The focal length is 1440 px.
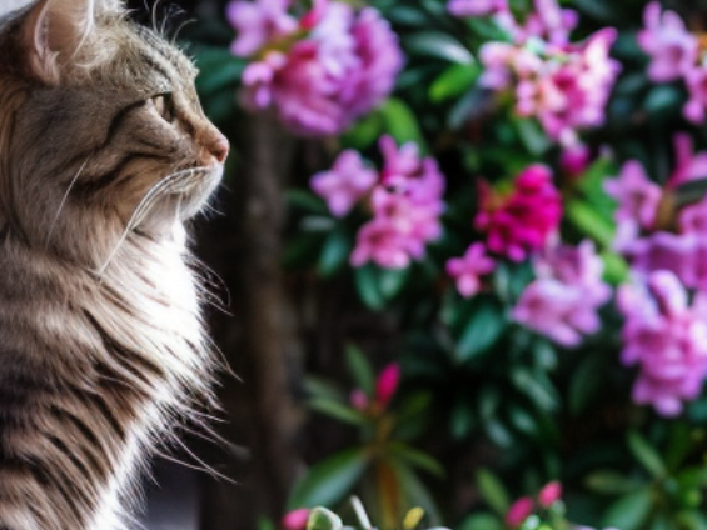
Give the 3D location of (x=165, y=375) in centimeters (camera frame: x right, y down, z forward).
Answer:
(-15, 9, 120)

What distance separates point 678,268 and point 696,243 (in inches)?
2.0

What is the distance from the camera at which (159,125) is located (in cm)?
115

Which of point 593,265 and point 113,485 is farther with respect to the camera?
point 593,265

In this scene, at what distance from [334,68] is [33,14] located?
3.09 ft

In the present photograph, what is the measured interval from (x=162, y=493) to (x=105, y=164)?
1360 millimetres

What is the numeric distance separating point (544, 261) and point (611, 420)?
462mm

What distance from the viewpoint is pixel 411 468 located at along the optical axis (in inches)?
92.7

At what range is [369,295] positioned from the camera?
2.11 meters

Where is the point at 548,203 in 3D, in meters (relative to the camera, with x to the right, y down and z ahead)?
(0.28, -0.09, 2.08)

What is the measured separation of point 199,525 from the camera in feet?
8.18

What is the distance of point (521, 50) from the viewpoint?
2046 mm

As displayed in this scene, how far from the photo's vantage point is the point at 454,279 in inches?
85.3

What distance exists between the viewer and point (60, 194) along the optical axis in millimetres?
1106

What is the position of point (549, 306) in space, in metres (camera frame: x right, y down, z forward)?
(0.28, 0.06, 2.07)

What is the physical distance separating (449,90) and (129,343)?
103cm

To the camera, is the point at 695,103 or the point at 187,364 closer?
the point at 187,364

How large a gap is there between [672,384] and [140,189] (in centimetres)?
119

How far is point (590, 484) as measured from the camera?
7.53 feet

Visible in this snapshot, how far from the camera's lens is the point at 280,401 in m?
2.46

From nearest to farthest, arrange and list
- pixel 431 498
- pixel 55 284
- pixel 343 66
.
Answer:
pixel 55 284 < pixel 343 66 < pixel 431 498

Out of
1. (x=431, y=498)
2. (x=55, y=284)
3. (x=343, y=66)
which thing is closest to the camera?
(x=55, y=284)
